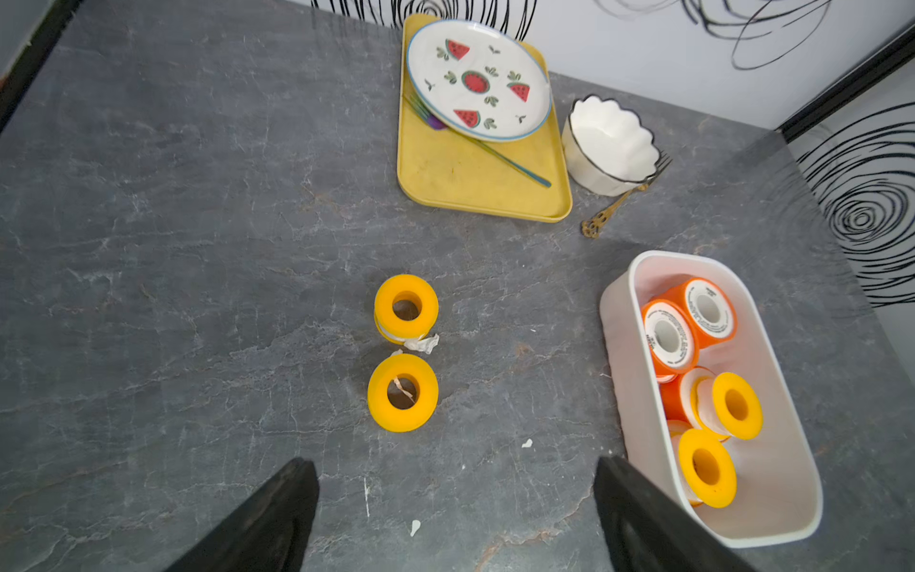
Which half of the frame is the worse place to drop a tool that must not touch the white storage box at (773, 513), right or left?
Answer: right
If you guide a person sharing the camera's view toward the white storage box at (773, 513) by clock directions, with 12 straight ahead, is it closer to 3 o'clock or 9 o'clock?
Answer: 3 o'clock
